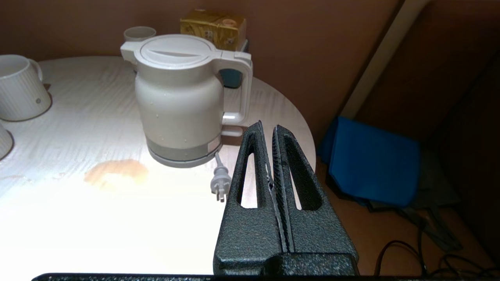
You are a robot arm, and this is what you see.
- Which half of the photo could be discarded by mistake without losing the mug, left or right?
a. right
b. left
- a. right
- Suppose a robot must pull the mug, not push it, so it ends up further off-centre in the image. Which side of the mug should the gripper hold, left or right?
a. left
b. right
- a. left
